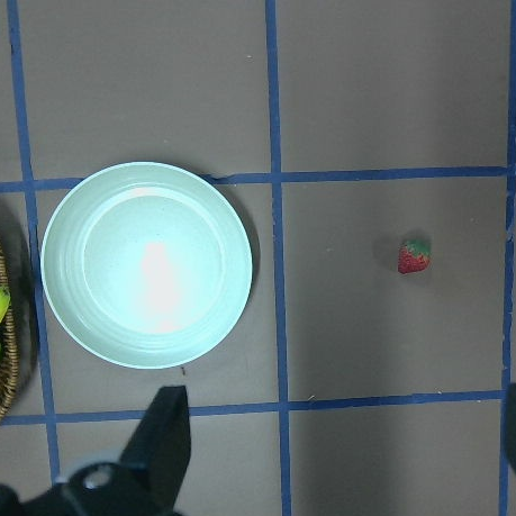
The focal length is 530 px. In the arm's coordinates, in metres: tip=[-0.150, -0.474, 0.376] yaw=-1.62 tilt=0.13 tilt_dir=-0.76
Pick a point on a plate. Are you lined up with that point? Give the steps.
Plate: at (147, 265)
Spot straight below the gripper: (296, 266)
Offset right in the picture ≈ -0.146 m
Offset up in the picture ≈ 0.005 m
Picture right, in the arm's axes = (cos(yaw), sin(yaw)) = (cos(-1.62), sin(-1.62)) = (-0.049, -0.999)
Picture up, in the arm's axes = (-sin(yaw), cos(yaw)) = (0.999, -0.049)
Move = offset right * picture right + offset up * picture up = -0.146 * (-0.049, -0.999) + 0.005 * (0.999, -0.049) = (0.012, 0.146) m
New position = tip + move = (-0.150, -0.474) + (0.012, 0.146) = (-0.138, -0.328) m
Length of the move = sqrt(0.012^2 + 0.146^2) = 0.146 m
Lined up (within 0.02 m)? 0.146 >= 0.02, so no
